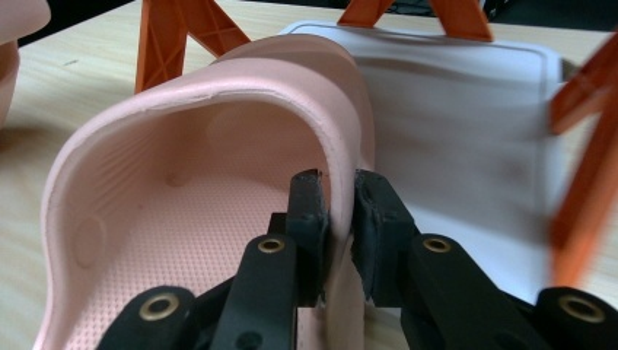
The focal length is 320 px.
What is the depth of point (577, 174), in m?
0.12
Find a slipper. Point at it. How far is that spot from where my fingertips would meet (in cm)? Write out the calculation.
Where the fingertips would meet: at (333, 193), depth ~ 11.2 cm
Slipper: at (174, 169), depth ~ 14.0 cm
Forward = object depth - fingertip depth = 14.0 - 11.2 = 2.8 cm
Right of the fingertips ~ -6.8 cm
Down from the fingertips ~ -0.9 cm
Straight-line distance = sqrt(forward**2 + right**2 + down**2) = sqrt(2.8**2 + (-6.8)**2 + (-0.9)**2) = 7.4 cm
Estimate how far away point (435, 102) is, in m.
0.22
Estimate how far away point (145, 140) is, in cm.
11.1
